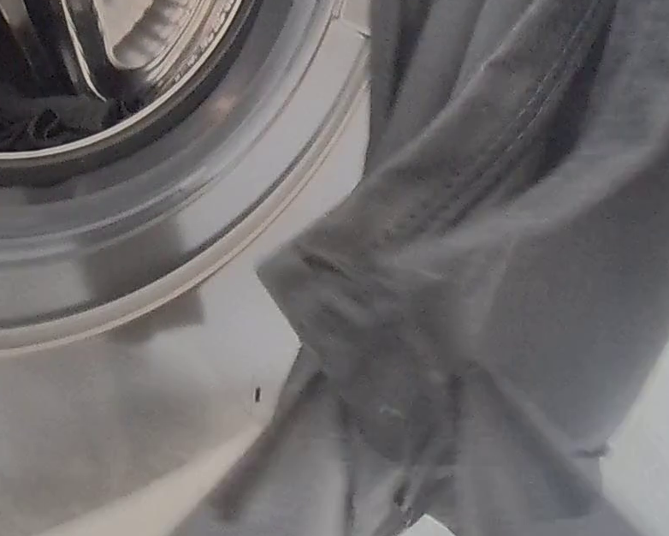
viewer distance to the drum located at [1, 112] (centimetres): 24.5
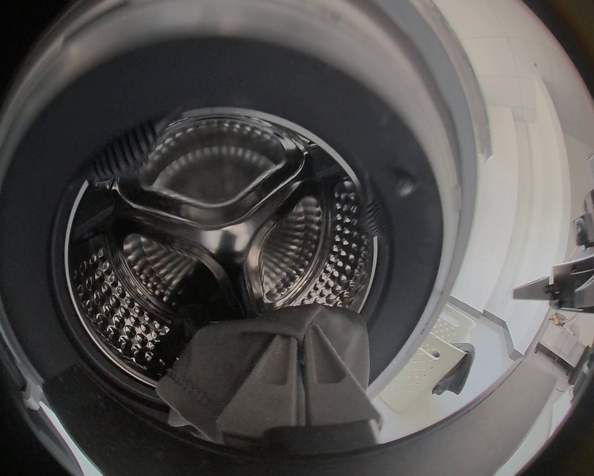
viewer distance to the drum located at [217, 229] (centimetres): 26.6
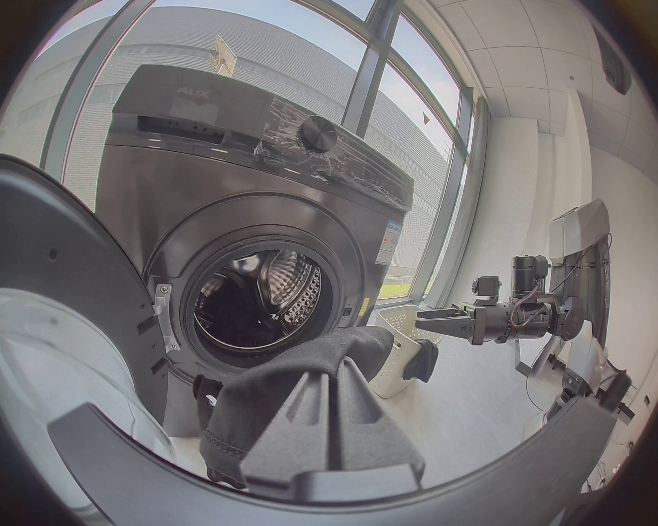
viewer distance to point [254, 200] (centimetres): 23.5
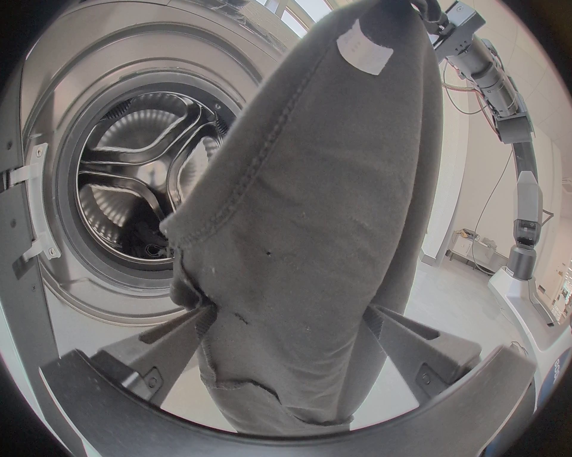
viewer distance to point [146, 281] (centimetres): 18.0
